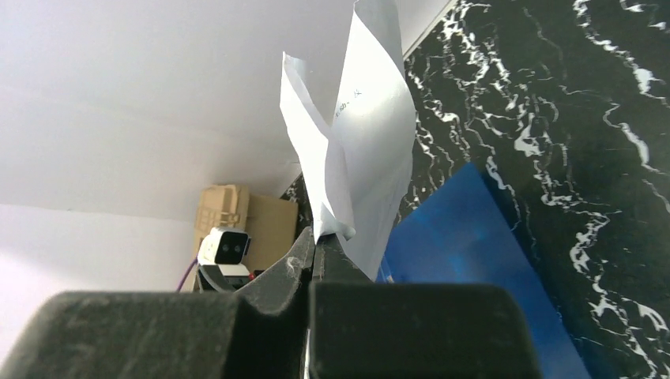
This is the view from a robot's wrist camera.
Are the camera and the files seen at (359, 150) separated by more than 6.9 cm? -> yes
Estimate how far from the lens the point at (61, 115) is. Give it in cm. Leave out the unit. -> 66.5
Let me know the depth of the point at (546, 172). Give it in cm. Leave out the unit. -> 40.9
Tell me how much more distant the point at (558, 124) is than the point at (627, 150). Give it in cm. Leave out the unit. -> 5.9
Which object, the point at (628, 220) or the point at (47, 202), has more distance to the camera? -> point at (47, 202)
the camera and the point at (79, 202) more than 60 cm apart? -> yes
